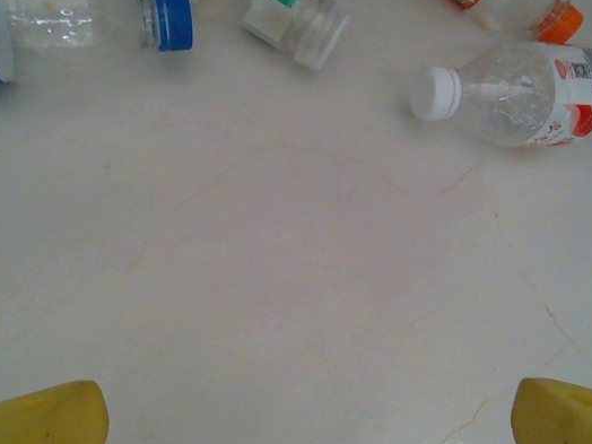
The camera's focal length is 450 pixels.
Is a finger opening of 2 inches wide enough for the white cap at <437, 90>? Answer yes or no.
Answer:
yes
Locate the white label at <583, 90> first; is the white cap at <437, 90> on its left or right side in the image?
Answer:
left
